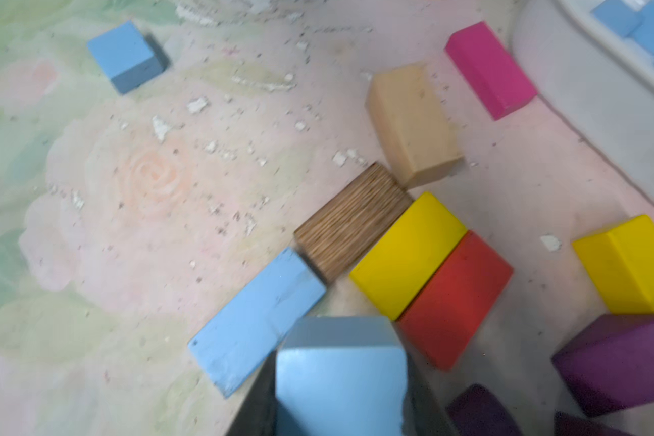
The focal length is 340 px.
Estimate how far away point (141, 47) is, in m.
0.200
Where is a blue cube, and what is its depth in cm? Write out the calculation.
Location: (123, 54)
Opposite edges: (104, 71), (146, 42)
Size in the image = sqrt((146 - 104)^2 + (71 - 42)^2) = 51 px
Real size ≈ 2.8 cm
Depth = focal length * real size / size in the image = 340 * 2.8 / 51 = 18.7 cm
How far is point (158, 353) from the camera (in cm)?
16.0
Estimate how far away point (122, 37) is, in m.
0.201
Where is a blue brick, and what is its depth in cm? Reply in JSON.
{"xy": [244, 332], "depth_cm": 15.3}
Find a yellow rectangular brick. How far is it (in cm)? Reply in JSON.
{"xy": [638, 275], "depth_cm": 16.8}
